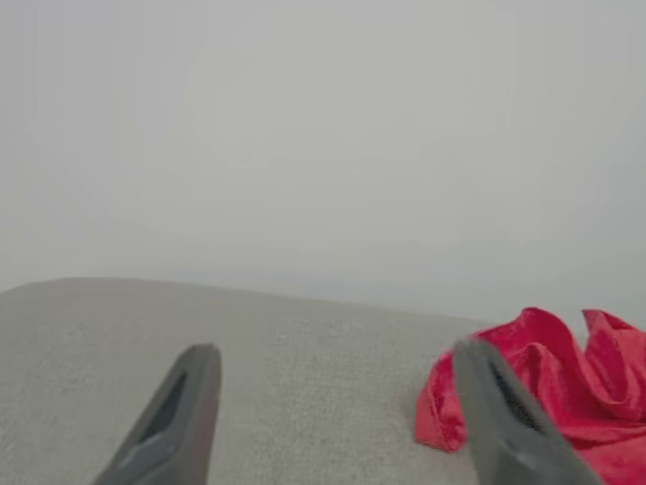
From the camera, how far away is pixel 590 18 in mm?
508

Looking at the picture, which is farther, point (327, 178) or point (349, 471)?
point (327, 178)

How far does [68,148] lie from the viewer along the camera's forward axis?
0.587 metres

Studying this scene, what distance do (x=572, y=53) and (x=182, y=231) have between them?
1.337ft

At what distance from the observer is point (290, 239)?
600 mm

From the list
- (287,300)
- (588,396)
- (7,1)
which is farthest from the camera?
(7,1)

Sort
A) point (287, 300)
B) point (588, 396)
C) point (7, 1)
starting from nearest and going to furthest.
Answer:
1. point (588, 396)
2. point (287, 300)
3. point (7, 1)

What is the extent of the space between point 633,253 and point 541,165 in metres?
0.142

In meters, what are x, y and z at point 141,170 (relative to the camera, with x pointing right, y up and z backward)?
(-0.179, 0.070, -0.587)

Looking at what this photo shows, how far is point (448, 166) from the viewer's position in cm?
56.3

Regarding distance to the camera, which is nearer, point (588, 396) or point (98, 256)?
point (588, 396)

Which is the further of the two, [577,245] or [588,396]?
[577,245]

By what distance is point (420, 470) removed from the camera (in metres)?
0.291

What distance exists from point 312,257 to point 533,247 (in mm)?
225

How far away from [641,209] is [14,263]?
0.661m

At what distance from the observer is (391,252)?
1.963ft

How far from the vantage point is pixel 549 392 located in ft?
0.949

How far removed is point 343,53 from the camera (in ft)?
1.736

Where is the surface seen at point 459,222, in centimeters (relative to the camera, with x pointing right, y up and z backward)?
(13.5, 1.9, -58.3)

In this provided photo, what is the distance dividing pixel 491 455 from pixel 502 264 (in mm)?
543

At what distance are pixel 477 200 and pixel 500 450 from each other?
51.8cm

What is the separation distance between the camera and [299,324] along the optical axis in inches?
16.45

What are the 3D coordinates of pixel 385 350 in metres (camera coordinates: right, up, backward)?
(0.041, -0.073, -0.389)
